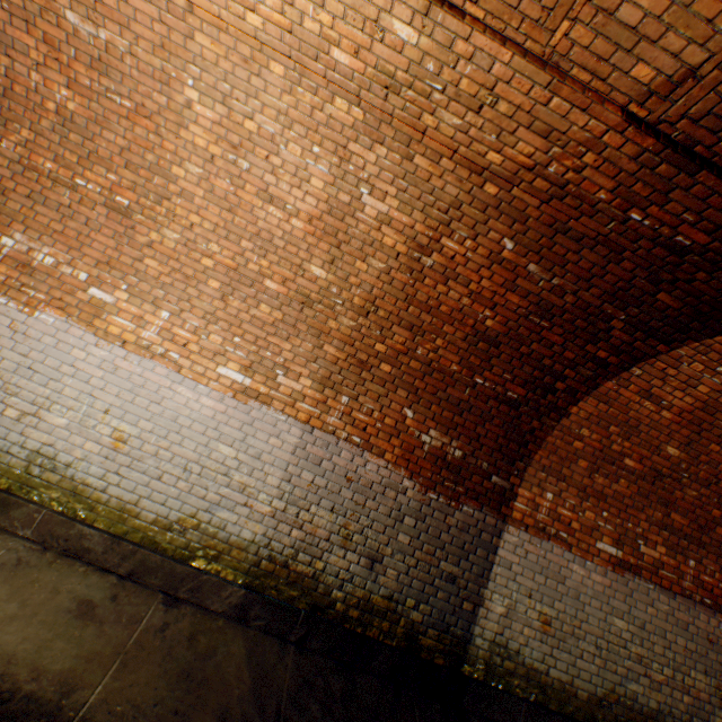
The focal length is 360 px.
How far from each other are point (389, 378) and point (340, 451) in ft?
3.37

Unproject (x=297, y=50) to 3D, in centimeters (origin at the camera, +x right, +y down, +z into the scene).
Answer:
(-51, -249, 289)

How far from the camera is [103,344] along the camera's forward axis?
377cm

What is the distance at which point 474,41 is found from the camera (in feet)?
7.90

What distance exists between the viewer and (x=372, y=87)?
115 inches

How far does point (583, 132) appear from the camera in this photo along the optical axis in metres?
2.63

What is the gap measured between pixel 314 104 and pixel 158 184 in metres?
1.92

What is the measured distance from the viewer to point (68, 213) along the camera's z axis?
3.92 meters

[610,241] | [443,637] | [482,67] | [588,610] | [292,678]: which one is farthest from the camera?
[588,610]

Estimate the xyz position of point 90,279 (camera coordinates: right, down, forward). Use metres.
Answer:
(-2.90, -0.88, 3.88)

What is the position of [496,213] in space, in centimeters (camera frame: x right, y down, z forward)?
(133, -144, 354)

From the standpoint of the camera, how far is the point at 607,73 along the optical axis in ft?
7.82

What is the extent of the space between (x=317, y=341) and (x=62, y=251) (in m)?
2.88

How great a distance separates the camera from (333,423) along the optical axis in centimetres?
410

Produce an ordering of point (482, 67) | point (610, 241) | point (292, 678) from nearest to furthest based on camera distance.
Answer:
point (482, 67) < point (292, 678) < point (610, 241)

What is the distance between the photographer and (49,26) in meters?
3.40

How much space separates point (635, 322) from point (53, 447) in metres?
6.08

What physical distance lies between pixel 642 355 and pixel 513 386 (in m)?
1.44

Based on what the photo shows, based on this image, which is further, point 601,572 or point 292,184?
point 601,572

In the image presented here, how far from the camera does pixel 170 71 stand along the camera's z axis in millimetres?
3414

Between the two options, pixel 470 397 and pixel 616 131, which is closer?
pixel 616 131

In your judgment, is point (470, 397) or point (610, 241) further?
point (470, 397)

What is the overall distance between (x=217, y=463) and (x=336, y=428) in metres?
1.30
